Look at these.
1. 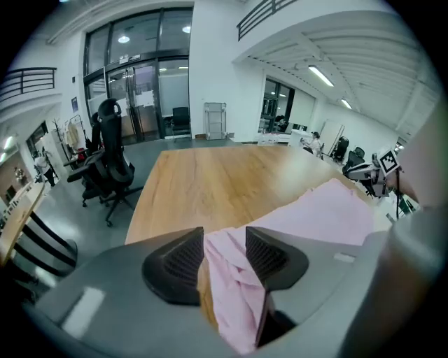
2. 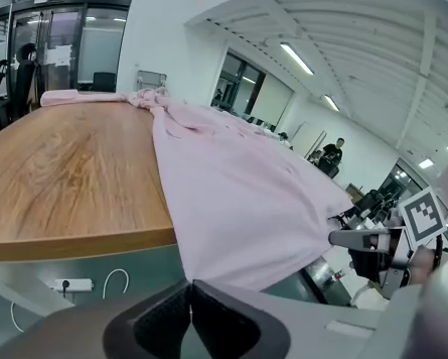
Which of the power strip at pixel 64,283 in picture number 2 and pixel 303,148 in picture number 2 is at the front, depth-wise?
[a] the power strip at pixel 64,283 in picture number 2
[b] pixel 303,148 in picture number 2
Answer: [a]
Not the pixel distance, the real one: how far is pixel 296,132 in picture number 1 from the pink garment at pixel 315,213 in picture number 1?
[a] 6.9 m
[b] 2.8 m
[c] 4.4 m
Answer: [c]
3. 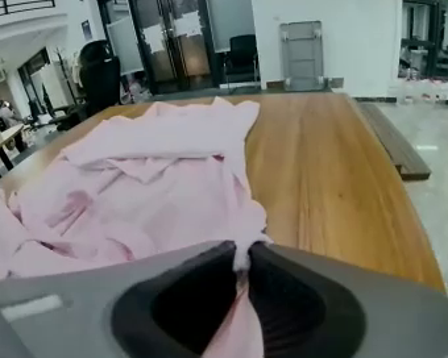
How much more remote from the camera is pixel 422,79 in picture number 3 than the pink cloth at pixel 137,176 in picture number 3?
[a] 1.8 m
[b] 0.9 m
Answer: [a]
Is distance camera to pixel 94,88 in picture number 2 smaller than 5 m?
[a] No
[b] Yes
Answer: [b]
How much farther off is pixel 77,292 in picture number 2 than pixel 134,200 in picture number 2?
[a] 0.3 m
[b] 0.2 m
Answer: [a]
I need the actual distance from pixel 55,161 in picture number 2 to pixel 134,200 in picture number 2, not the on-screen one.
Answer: 0.1 m
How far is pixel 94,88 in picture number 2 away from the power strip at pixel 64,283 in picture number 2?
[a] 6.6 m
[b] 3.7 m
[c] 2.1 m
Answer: [b]
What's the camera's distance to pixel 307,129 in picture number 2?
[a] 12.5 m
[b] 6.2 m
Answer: [b]
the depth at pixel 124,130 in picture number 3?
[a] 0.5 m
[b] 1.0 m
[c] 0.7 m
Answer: [a]
